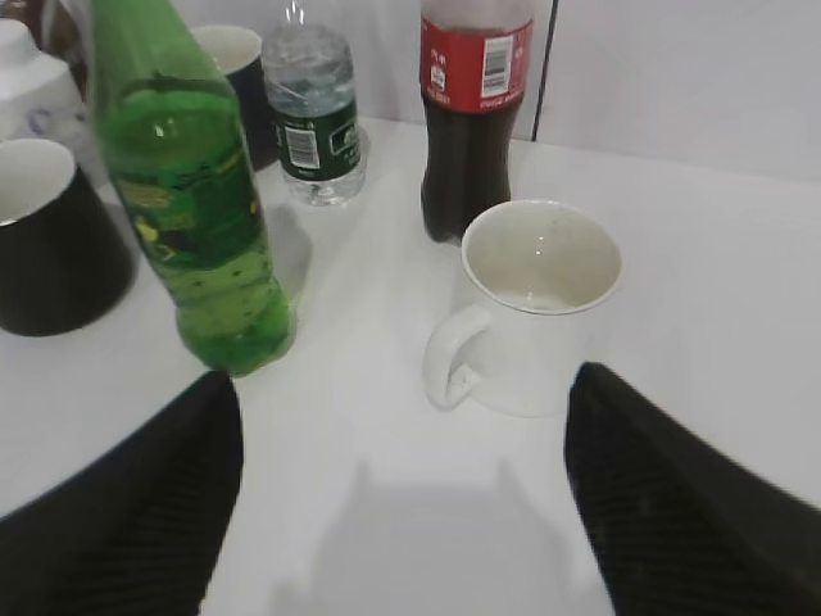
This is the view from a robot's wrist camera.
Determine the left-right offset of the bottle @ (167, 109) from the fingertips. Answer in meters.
left: 0.08 m
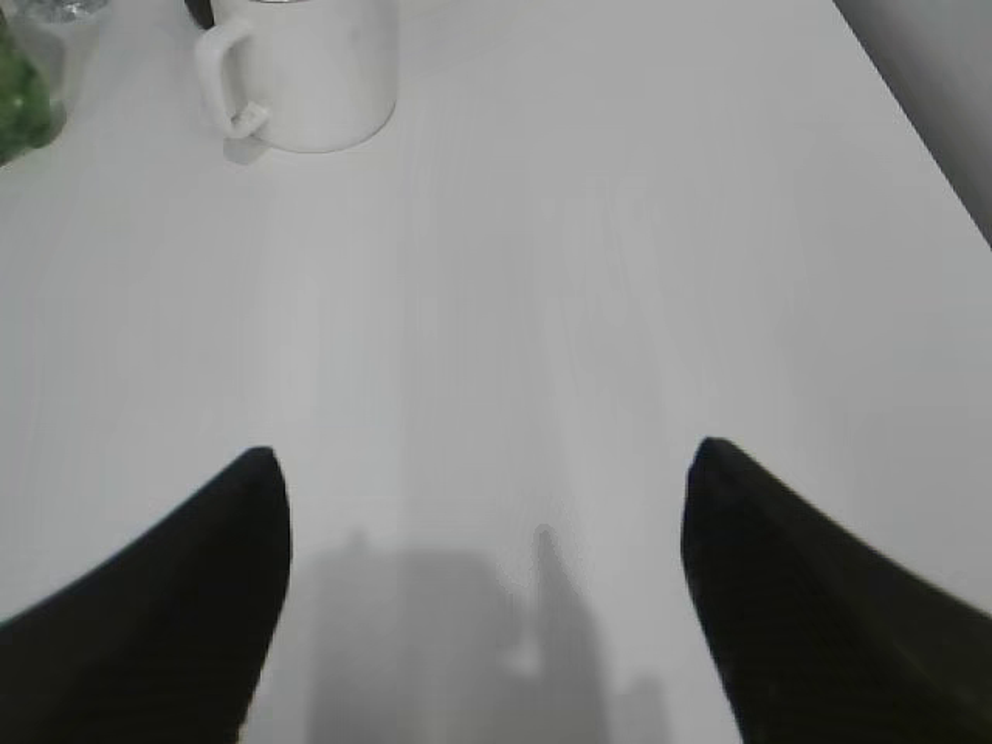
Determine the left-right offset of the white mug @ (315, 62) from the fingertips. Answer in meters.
left: 0.08 m
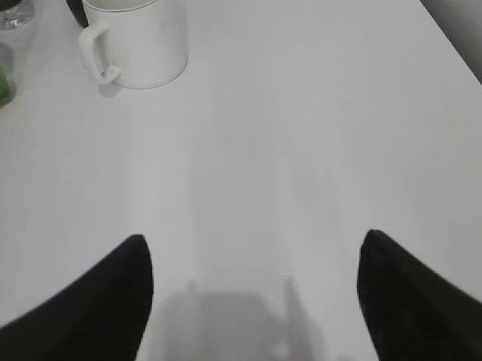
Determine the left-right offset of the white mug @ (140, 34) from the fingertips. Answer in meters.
left: 0.10 m
